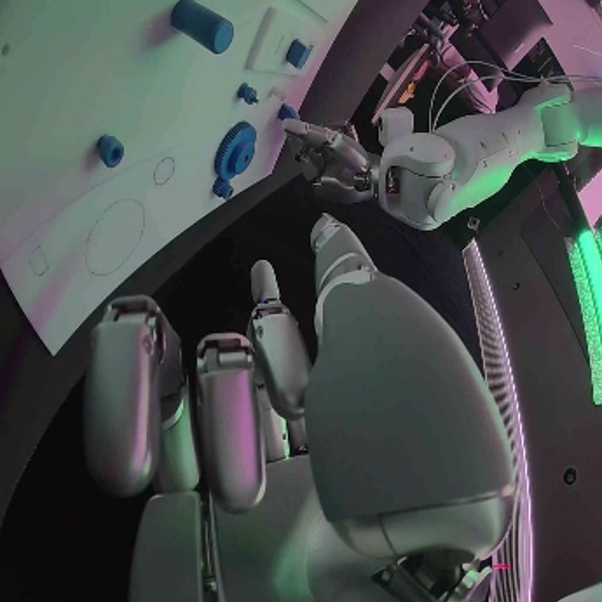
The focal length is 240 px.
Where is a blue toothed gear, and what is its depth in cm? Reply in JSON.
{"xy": [238, 149], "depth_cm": 22.6}
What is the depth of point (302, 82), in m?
0.269
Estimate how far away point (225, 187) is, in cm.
25.3
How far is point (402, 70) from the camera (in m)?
1.192
